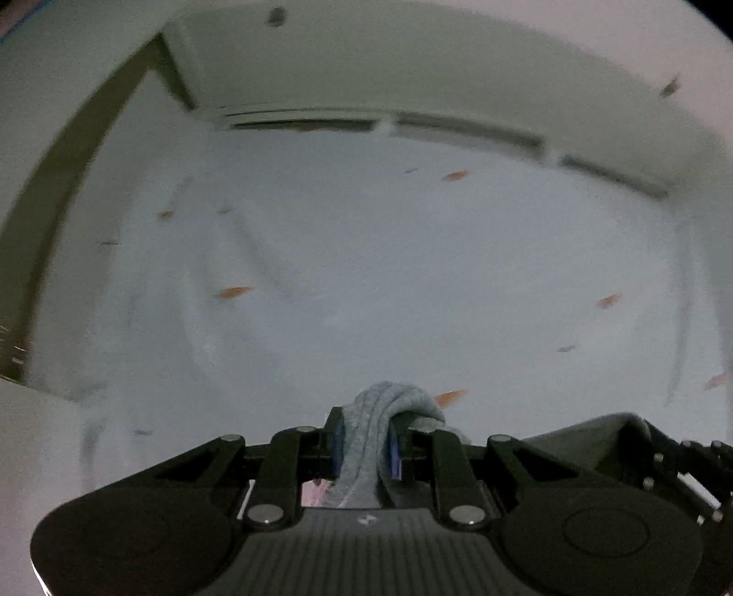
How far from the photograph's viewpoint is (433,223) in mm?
733

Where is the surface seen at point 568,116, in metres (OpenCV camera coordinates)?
(0.587, -0.609, 0.726)

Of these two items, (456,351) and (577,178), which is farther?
(577,178)

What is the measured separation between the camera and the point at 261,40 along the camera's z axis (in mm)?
645

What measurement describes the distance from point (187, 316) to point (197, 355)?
92mm

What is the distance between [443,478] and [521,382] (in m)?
0.613

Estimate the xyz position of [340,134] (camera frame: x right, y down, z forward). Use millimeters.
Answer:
(-74, -523, 832)

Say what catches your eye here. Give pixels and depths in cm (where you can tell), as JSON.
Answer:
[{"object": "slotted vent", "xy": [366, 123], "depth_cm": 85.0}, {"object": "grey garment", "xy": [380, 426]}]

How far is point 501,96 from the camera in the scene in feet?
2.431

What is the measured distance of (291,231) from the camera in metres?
0.725

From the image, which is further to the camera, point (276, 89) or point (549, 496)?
point (276, 89)

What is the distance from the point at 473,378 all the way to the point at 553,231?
0.440 m

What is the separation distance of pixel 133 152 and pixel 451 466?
3.192ft

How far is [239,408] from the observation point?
599 millimetres

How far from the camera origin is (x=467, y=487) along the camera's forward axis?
0.068 meters

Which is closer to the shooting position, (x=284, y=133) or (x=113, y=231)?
(x=113, y=231)

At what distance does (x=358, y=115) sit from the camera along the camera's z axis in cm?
85.8

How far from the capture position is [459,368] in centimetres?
62.3
